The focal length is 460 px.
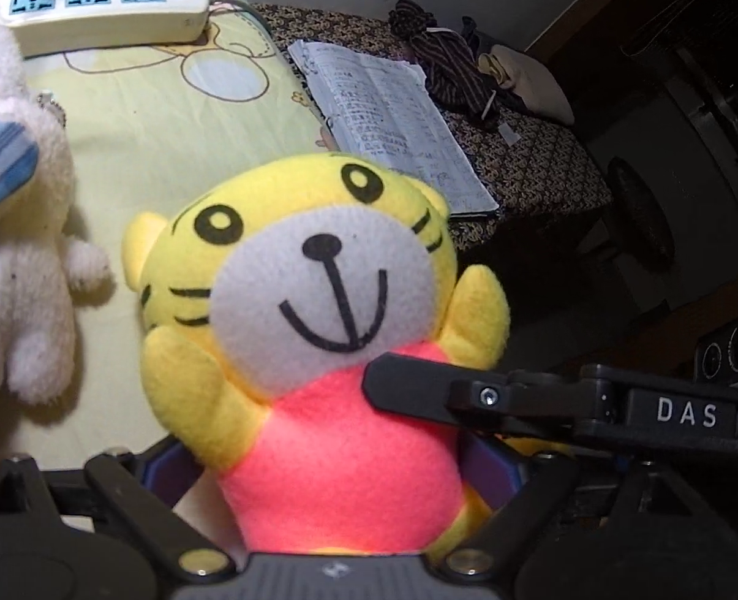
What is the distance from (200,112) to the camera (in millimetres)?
270

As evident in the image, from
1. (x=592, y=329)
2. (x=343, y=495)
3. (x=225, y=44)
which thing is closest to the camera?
(x=343, y=495)

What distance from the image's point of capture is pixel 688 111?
1.687m

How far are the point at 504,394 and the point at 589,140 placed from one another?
8.133 ft

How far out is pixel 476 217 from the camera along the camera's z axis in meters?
0.585

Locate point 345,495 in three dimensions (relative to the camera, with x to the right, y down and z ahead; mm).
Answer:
(-6, 57, 124)

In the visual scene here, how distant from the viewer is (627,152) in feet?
6.640

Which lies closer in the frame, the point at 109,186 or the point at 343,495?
the point at 343,495

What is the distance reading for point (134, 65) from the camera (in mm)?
259

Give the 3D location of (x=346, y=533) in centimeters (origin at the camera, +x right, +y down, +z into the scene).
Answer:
(-0.6, 6.9, 12.3)

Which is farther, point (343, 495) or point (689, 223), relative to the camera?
point (689, 223)

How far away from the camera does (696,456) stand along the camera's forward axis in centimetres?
8.8

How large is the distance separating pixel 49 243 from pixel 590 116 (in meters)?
2.527

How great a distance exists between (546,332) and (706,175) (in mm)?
1284

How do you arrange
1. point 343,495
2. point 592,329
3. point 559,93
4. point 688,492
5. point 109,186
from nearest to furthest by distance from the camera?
1. point 688,492
2. point 343,495
3. point 109,186
4. point 559,93
5. point 592,329

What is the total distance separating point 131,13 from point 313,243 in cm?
25.7

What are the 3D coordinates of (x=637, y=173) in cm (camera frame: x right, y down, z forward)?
(141.4, -67.0, 202.6)

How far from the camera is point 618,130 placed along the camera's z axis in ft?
6.607

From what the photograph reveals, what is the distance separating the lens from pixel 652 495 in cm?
7.9

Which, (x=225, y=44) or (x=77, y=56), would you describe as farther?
(x=225, y=44)

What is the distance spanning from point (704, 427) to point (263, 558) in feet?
0.345

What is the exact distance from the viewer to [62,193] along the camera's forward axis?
0.514ft

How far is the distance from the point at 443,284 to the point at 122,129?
8.44 inches
